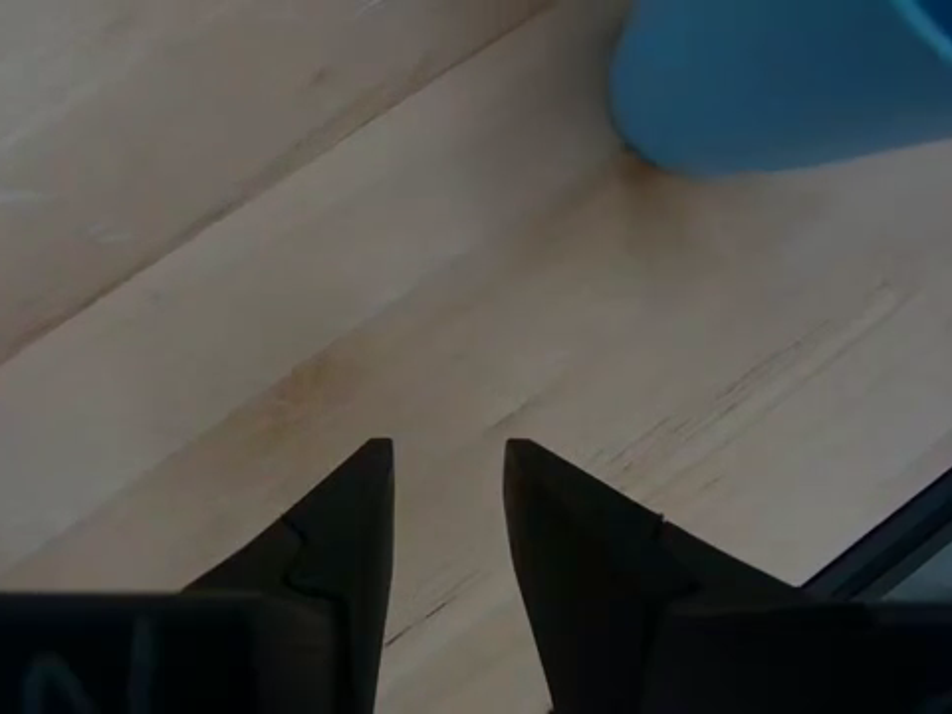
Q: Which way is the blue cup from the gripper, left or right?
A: Right
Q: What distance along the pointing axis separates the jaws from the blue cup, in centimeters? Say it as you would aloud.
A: Four centimetres
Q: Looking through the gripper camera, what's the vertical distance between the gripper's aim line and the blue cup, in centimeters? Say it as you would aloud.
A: Six centimetres up
